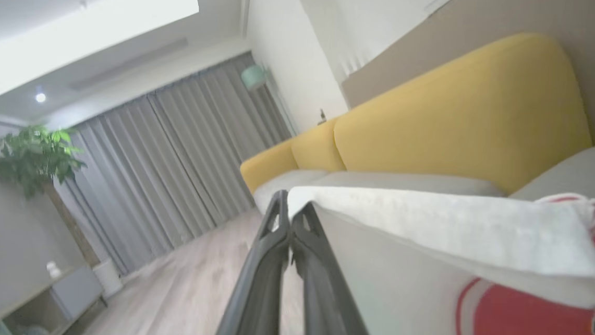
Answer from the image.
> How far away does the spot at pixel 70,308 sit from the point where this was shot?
around 72.2 inches
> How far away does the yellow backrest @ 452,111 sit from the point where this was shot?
around 31.2 inches
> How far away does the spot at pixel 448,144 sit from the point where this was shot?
around 33.6 inches
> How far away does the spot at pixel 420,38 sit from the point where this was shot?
around 45.2 inches
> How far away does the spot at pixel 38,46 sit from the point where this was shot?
around 86.8 inches
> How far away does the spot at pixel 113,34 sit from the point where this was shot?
around 97.8 inches
